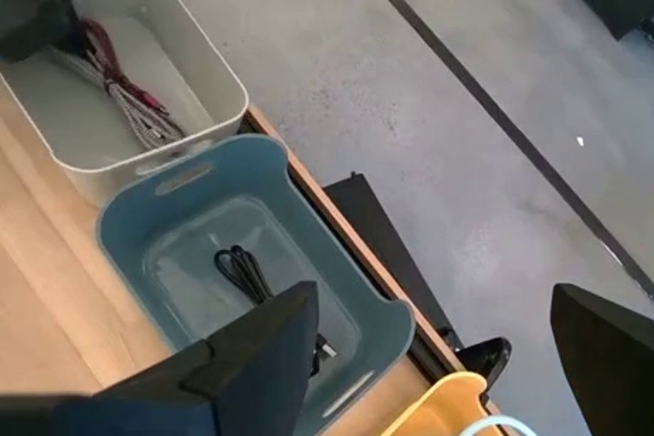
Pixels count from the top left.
In this image, the yellow bin near column 447, row 409 sits on the gripper's right.
From the end effector fingertips to the grey bin near column 220, row 202 it is 13 inches.
The yellow bin near column 447, row 409 lies ahead of the gripper tips, along the gripper axis, by 8 inches.
Pointing the TCP at the yellow bin near column 447, row 409 means moving it in the image down.
